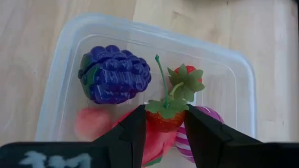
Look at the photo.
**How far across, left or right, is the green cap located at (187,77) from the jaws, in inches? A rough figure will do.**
About 1 inch to the right.

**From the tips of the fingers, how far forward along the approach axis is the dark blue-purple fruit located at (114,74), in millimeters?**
9 millimeters along the approach axis.

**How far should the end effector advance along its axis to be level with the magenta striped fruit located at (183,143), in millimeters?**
Around 12 millimeters forward.

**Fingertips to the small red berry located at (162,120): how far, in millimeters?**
17 millimeters, roughly.

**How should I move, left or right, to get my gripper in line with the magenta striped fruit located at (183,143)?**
Easy: right.

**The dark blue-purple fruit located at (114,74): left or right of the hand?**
Left!

